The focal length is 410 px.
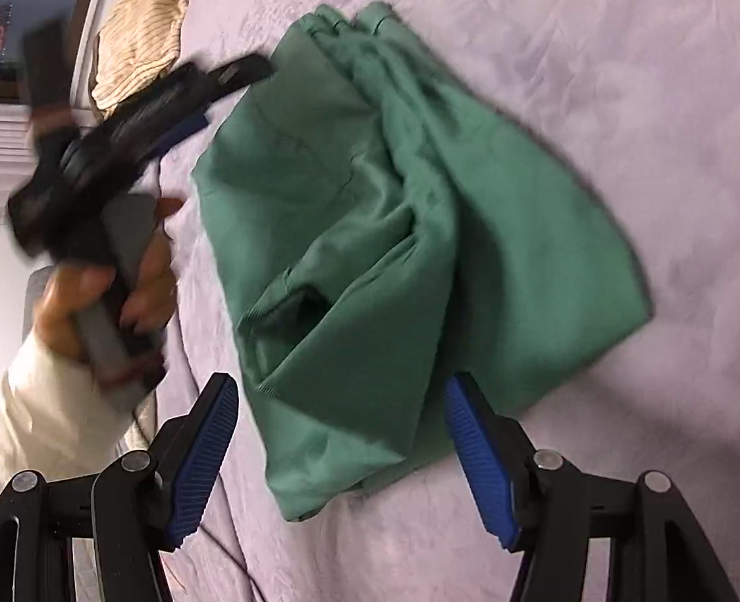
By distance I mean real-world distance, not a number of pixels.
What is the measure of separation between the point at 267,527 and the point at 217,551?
244 mm

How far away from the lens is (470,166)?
0.151 meters

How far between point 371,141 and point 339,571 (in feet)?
0.926

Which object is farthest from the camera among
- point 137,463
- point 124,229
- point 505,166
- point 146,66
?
point 146,66

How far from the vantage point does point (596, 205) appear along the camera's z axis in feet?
0.390

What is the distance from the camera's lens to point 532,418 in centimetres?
14.9

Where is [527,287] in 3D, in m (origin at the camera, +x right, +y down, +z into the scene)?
(0.057, -0.004, 0.139)

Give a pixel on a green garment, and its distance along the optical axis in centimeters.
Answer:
(402, 230), 16.6 centimeters

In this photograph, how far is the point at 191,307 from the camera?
0.515 meters

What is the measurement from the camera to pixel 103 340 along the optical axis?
165 millimetres

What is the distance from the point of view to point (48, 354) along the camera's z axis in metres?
0.152

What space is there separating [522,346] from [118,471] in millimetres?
132

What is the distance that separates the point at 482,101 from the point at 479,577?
22.3 cm

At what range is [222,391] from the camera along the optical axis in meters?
0.102

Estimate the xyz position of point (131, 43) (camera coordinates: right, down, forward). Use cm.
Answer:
(-58.7, -63.9, 71.9)

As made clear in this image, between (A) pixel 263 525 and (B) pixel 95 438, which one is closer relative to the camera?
(B) pixel 95 438

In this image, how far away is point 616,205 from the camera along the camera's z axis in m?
0.116

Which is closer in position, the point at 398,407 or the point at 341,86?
the point at 398,407

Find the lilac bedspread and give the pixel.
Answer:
(644, 26)
